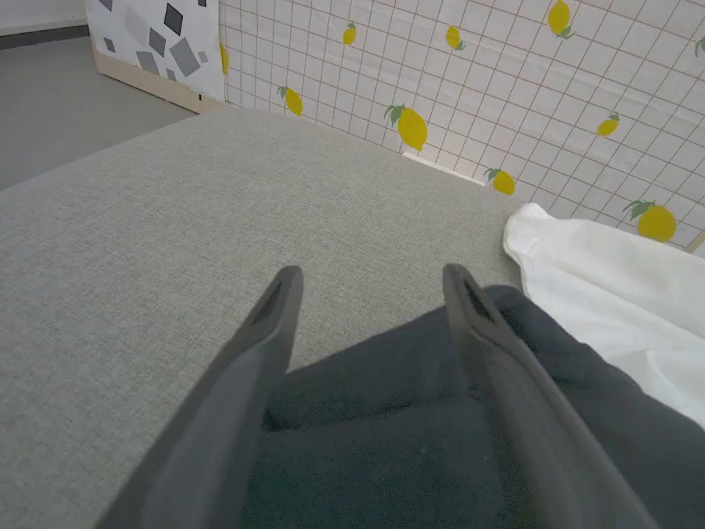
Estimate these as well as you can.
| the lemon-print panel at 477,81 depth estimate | 77.8 centimeters |
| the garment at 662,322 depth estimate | 25.5 centimeters |
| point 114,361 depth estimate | 17.7 centimeters |
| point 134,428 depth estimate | 15.7 centimeters |
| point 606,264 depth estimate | 28.6 centimeters |
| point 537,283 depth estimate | 27.4 centimeters |
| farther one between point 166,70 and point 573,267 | point 166,70 |
